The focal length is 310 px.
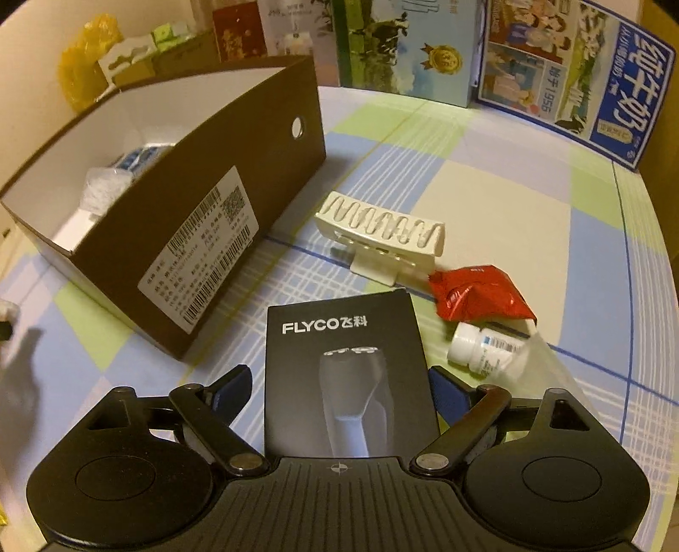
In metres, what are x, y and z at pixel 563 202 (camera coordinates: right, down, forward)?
(0.233, -0.092, 0.256)

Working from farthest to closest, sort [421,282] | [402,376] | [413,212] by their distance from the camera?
1. [413,212]
2. [421,282]
3. [402,376]

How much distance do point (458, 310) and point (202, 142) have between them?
178 millimetres

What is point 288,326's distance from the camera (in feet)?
0.469

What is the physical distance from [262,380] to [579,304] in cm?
24.1

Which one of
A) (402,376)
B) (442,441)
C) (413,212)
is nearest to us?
(442,441)

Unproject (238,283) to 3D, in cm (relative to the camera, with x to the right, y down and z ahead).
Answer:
(-7.5, -0.7, 23.5)

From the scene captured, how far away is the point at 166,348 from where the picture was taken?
0.185m

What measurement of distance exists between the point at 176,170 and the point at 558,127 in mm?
480

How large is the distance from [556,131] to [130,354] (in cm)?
57.2

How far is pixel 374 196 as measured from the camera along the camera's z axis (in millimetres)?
274

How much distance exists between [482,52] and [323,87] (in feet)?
0.850

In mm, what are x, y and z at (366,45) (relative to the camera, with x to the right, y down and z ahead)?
(42, -354, 353)

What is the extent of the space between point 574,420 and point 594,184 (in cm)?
36.3

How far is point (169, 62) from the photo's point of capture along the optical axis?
30.59 inches

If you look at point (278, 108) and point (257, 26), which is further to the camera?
point (257, 26)

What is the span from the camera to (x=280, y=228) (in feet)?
0.860

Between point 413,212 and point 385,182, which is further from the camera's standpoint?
point 385,182

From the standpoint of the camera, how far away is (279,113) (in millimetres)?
210

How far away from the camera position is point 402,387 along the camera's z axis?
0.118m

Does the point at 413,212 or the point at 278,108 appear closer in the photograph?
the point at 278,108

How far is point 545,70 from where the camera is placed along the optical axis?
0.279 meters

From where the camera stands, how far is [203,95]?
0.290 m
